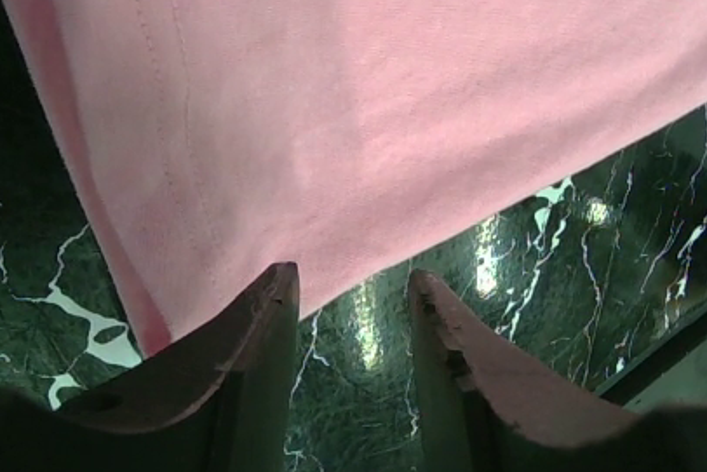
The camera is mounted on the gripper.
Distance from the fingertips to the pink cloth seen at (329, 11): 60 mm.
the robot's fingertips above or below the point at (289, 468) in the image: Above.
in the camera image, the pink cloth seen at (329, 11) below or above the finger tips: Above.
